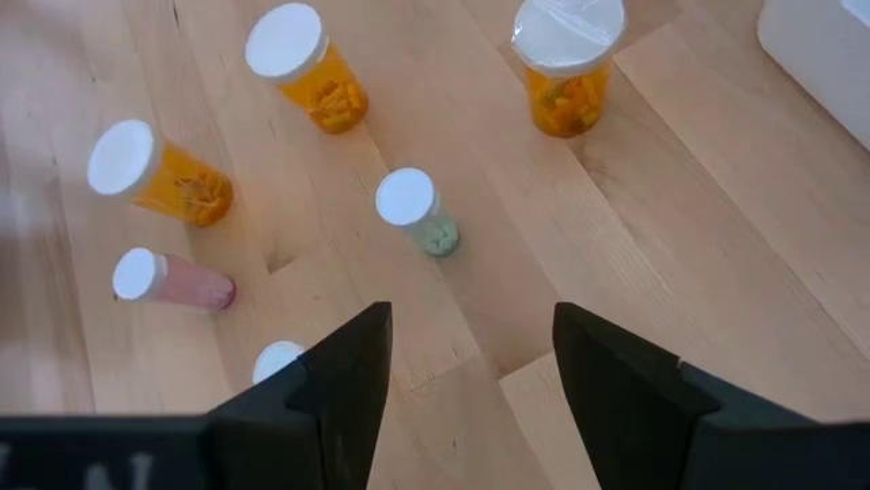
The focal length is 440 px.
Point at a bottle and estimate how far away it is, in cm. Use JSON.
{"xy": [412, 211], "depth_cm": 18.5}
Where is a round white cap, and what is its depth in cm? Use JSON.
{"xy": [125, 155], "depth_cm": 23.5}
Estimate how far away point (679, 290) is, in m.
0.205
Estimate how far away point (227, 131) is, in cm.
30.7
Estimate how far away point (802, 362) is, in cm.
18.5
